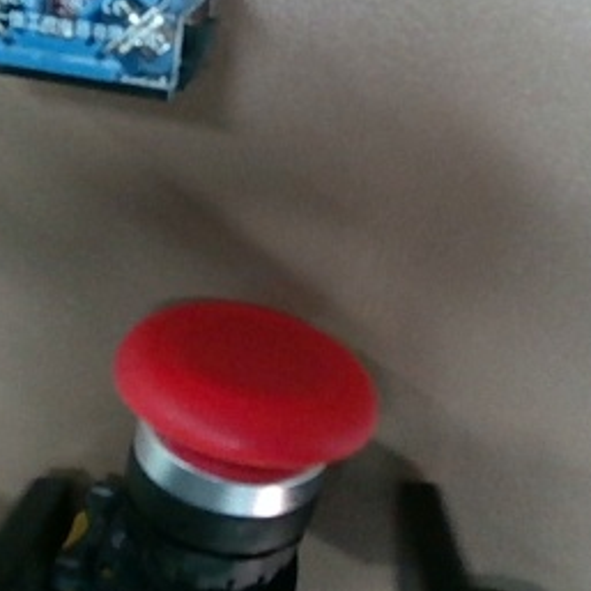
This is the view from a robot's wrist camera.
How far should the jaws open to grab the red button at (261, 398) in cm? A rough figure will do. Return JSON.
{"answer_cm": 4}
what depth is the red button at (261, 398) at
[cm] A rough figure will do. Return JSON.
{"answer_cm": 12}
